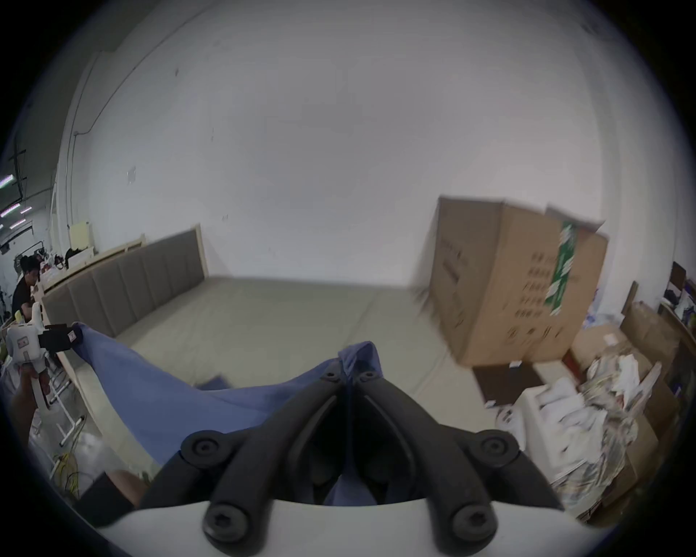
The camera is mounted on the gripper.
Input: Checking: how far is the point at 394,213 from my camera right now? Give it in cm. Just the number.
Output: 100.9
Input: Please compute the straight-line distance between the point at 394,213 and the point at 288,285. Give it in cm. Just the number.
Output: 70.6
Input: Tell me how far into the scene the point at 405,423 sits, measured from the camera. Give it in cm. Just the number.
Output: 5.7
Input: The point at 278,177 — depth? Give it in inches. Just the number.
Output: 39.9
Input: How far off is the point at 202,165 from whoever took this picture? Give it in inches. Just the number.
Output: 40.1
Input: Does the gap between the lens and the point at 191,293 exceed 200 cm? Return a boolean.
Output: False
